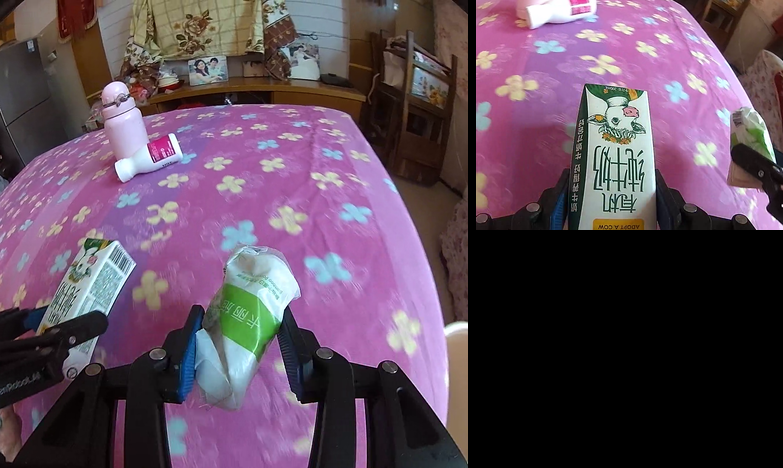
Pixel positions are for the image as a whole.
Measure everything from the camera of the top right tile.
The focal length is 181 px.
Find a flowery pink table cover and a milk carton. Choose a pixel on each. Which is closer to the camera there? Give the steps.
Flowery pink table cover: pixel (496, 103), depth ~ 15.5 cm
Milk carton: pixel (613, 173), depth ~ 9.5 cm
Depths: 9.5 < 15.5
Closer: milk carton
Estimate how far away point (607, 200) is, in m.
0.087
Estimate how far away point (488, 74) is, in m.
0.169
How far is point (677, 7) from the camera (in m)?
0.487
